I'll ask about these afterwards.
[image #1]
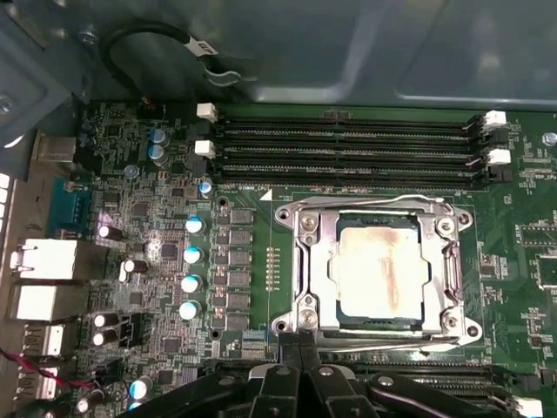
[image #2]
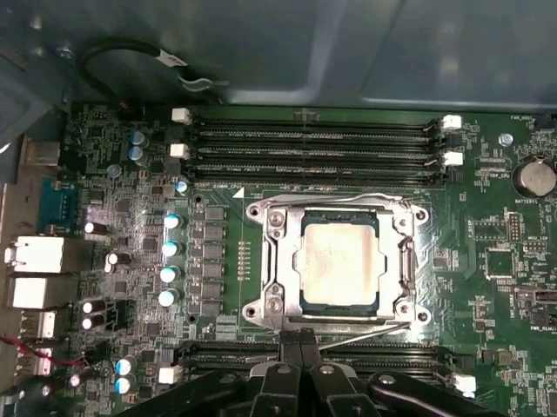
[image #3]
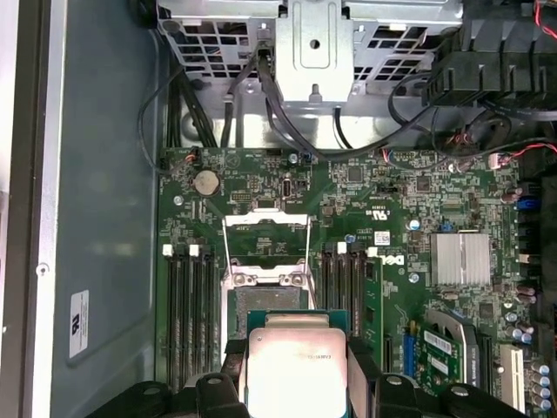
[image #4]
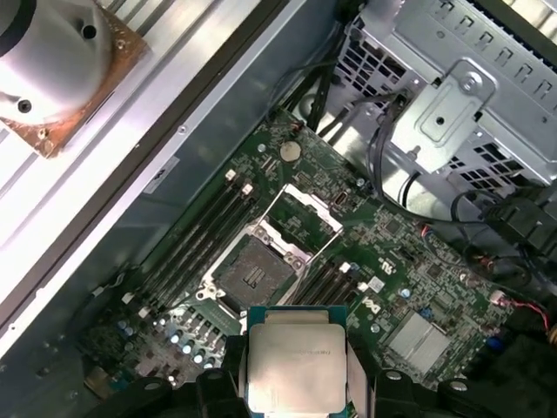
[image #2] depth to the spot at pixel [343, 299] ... 18.2 cm
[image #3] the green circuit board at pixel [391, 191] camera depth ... 28.4 cm
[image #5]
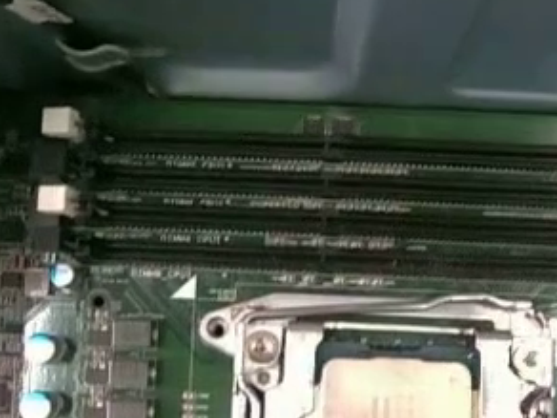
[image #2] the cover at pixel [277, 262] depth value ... 18.7 cm
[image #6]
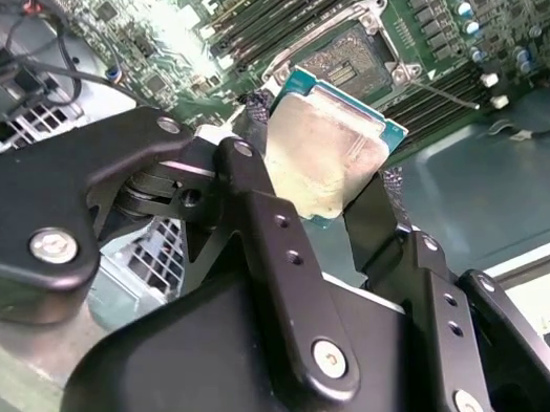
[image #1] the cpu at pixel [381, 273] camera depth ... 16.6 cm
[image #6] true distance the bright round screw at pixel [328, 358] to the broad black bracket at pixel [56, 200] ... 5.0 cm
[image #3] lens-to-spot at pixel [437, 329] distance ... 24.7 cm
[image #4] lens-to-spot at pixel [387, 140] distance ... 26.2 cm
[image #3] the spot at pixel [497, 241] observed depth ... 28.9 cm
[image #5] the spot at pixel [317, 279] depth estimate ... 20.2 cm
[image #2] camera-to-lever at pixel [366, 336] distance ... 18.5 cm
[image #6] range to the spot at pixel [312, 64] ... 29.9 cm
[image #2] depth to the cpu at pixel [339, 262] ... 18.4 cm
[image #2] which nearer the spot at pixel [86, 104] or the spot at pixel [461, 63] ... The spot at pixel [461, 63]
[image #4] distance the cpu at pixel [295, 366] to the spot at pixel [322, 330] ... 1.9 cm
